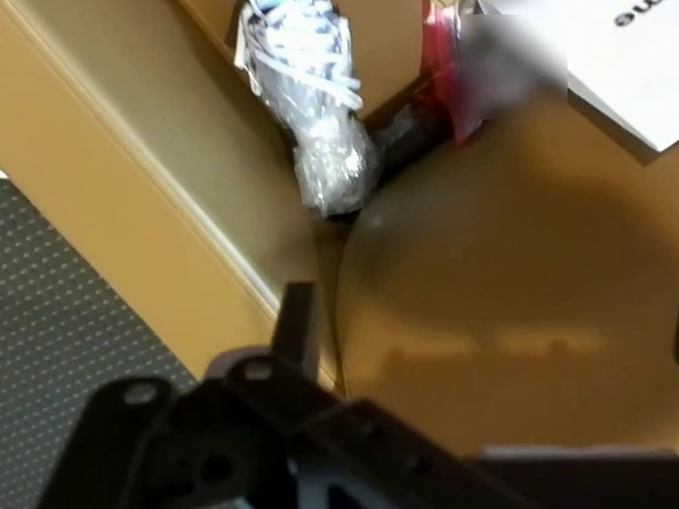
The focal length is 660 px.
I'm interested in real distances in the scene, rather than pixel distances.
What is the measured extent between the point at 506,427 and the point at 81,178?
0.34m

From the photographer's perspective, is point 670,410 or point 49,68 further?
point 49,68

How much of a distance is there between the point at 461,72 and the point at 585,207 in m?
0.23

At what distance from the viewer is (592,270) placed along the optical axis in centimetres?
40.7

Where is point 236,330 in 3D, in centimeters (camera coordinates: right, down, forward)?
(-8.0, 5.9, 52.6)

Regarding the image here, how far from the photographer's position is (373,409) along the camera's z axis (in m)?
0.10

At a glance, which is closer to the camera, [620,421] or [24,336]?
[620,421]

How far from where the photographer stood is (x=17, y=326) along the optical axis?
134.4 centimetres

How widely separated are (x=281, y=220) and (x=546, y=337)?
28.0cm

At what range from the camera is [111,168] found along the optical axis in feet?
1.61

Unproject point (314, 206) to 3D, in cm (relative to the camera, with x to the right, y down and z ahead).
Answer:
(-2.5, -4.9, 68.1)

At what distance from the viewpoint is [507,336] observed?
42.3cm

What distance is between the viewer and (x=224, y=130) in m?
0.62

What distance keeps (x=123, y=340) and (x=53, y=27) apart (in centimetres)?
94.5

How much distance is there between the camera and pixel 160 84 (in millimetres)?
561

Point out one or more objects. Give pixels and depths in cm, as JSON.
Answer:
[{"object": "umbrella", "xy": [302, 67], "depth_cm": 62.1}]

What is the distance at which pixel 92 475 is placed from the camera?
0.302 ft

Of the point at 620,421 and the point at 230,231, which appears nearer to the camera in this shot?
the point at 620,421
